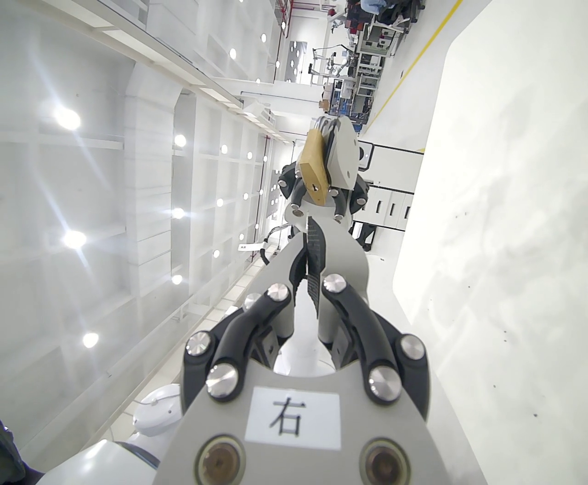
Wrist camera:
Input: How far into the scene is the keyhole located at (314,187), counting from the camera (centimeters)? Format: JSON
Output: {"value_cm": 16.6}
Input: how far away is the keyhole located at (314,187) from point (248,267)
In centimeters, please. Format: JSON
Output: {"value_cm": 626.2}
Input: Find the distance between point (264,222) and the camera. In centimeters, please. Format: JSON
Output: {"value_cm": 630.7}
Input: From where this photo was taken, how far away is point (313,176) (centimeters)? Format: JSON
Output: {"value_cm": 15.5}
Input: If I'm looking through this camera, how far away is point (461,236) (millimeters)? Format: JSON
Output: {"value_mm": 334}
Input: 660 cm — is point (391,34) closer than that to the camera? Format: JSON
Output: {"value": true}
